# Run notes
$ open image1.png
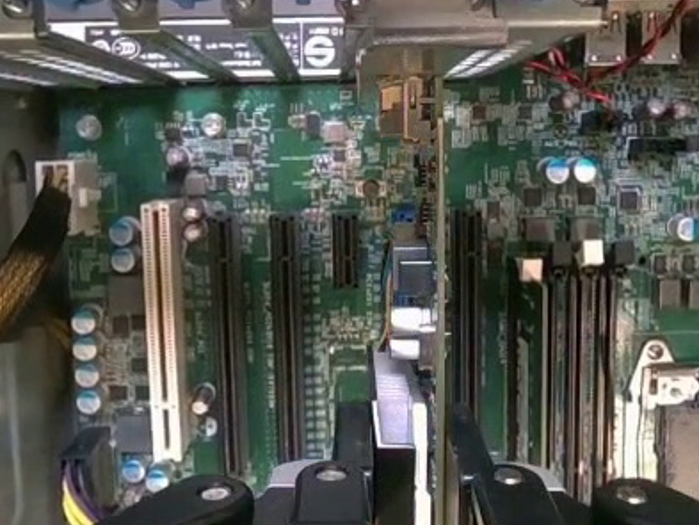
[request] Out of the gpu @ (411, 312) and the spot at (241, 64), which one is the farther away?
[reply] The spot at (241, 64).
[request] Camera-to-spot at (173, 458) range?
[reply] 23.5 centimeters.
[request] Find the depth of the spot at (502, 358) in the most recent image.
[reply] 24.7 centimeters.
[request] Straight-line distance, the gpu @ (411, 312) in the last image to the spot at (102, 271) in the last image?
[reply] 13.2 centimeters.
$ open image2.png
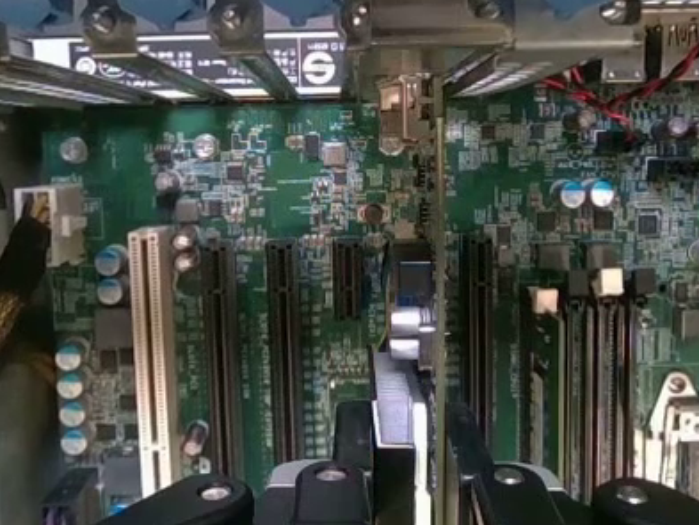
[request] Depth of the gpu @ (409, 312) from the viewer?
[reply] 15.0 centimeters.
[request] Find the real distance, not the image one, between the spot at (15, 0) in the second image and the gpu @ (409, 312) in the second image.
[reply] 9.4 centimeters.
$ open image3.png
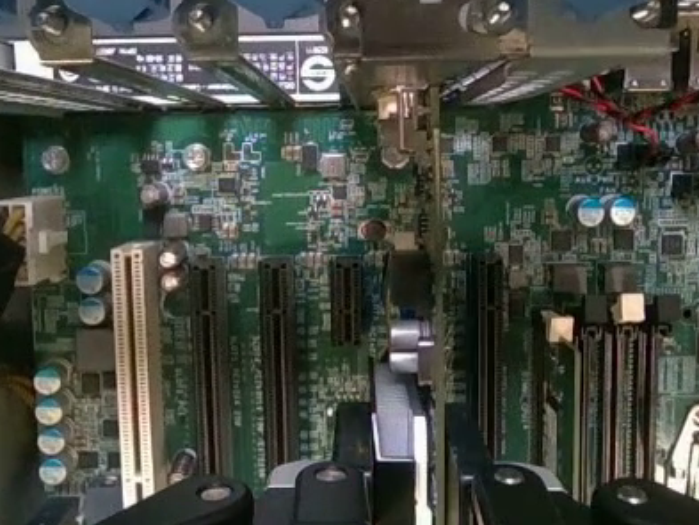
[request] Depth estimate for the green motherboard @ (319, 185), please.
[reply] 20.6 centimeters.
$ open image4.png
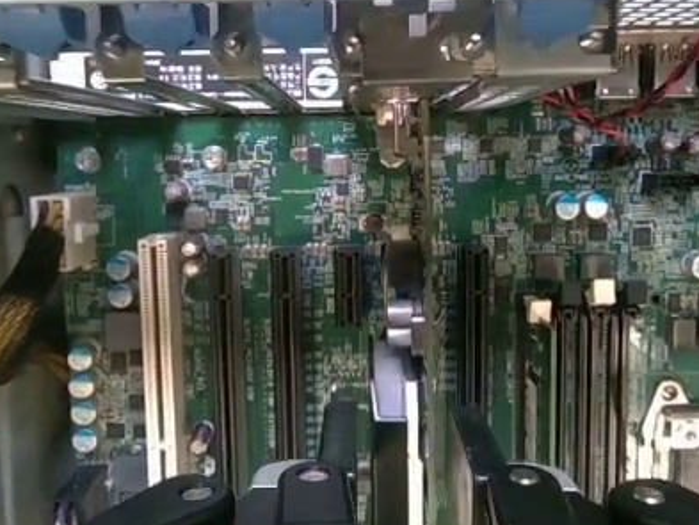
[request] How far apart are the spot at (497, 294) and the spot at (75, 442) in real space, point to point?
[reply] 14.7 centimeters.
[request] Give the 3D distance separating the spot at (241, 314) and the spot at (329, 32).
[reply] 13.9 centimeters.
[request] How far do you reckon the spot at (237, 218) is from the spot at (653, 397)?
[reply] 15.2 centimeters.
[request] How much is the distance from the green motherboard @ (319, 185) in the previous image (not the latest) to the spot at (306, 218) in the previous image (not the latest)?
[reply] 1.0 centimeters.
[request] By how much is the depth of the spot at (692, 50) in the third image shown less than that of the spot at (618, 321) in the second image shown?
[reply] 4.2 centimeters.
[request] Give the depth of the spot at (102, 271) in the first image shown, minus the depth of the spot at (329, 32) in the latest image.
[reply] 12.9 centimeters.
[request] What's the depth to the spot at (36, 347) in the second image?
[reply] 22.1 centimeters.
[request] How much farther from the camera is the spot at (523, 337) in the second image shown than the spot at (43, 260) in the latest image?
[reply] 4.9 centimeters.
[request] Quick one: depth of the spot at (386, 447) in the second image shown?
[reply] 12.8 centimeters.
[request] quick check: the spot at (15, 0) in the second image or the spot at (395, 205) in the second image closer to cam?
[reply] The spot at (15, 0) in the second image.
